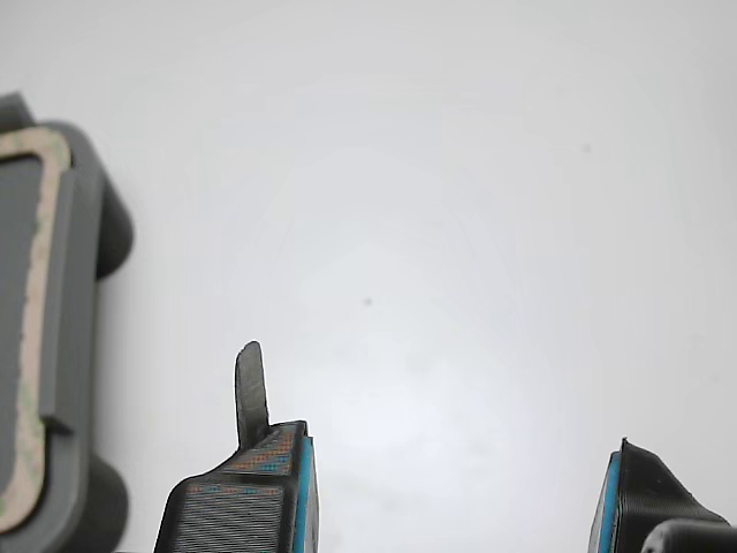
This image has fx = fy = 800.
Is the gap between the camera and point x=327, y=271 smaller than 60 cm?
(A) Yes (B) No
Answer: A
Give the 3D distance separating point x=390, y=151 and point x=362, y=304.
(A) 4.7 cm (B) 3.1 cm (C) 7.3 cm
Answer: C
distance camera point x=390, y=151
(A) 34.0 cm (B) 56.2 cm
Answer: A
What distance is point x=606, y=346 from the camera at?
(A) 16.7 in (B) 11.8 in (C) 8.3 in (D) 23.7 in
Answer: B
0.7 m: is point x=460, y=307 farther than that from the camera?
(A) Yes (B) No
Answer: B
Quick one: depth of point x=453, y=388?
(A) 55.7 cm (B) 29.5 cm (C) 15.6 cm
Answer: B
